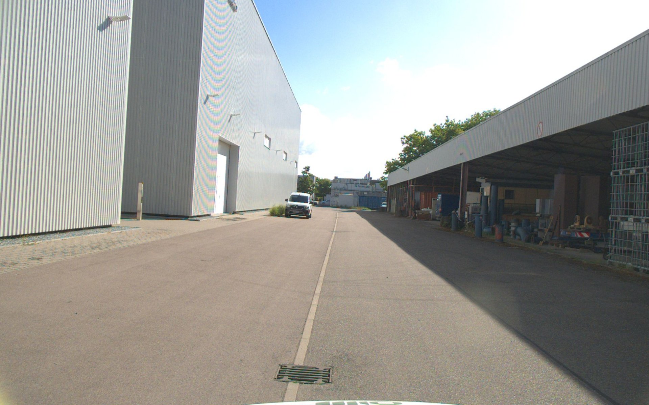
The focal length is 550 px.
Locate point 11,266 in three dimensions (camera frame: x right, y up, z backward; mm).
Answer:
(-5273, -1057, -9051)

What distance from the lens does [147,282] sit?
28.8 ft

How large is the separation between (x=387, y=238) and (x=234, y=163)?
57.0 ft

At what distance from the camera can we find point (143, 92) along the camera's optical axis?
26.1 metres

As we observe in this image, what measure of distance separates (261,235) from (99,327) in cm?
1473

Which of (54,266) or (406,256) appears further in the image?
(406,256)

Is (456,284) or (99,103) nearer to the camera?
(456,284)

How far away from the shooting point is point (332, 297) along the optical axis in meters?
8.92

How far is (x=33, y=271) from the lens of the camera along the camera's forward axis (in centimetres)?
872

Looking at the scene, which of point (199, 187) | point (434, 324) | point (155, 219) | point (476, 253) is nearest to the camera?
point (434, 324)

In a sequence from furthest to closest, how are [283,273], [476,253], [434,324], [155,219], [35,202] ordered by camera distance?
[155,219], [476,253], [35,202], [283,273], [434,324]

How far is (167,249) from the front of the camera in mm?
13465

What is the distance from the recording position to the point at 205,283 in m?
9.08

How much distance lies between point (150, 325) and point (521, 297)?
5.92 m

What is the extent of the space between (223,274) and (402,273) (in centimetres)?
393

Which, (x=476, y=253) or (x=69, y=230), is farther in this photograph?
(x=476, y=253)

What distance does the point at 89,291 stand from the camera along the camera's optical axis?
25.3 ft

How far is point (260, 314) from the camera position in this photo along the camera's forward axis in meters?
7.21

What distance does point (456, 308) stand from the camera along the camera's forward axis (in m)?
8.00

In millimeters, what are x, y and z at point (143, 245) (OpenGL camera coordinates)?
(-4647, -1112, -13594)

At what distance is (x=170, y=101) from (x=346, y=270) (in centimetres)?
1709

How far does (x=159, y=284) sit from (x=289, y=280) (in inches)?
99.9

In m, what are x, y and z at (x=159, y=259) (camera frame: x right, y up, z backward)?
(-3.62, -1.21, -11.56)
